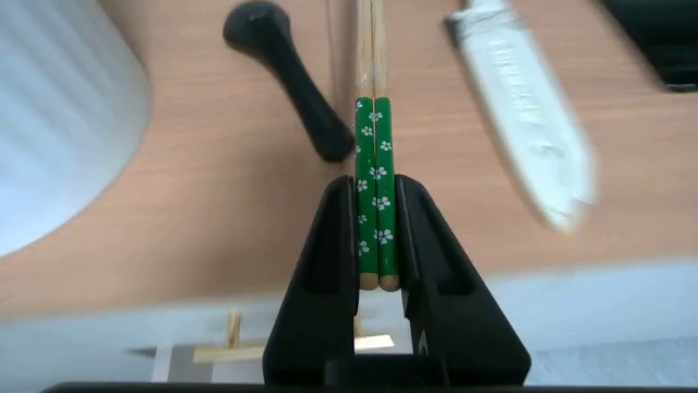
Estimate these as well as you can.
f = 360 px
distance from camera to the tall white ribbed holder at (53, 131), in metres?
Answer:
0.171
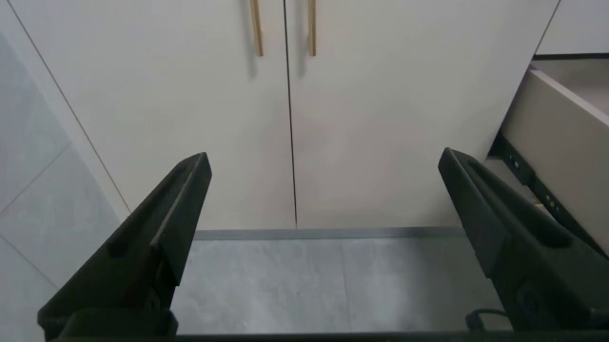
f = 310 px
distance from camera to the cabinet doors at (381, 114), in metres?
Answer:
0.559
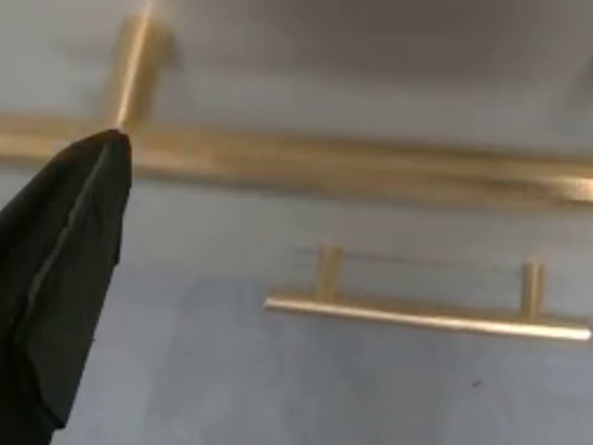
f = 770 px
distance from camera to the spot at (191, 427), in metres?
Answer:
0.571
